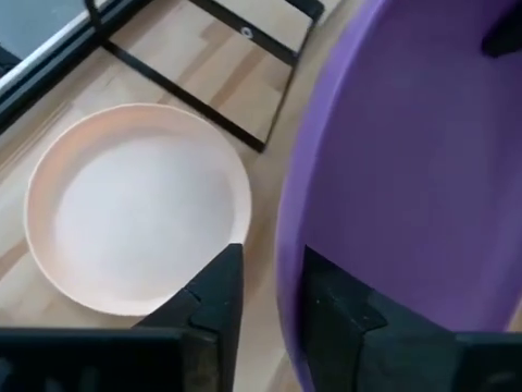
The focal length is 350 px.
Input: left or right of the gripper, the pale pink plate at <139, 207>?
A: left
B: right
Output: A: left
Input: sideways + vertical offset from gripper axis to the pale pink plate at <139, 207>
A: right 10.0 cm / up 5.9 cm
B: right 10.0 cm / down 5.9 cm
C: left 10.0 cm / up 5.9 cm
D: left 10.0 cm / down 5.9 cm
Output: D: left 10.0 cm / down 5.9 cm
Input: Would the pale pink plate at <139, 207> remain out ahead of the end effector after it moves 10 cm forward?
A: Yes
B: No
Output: A: Yes
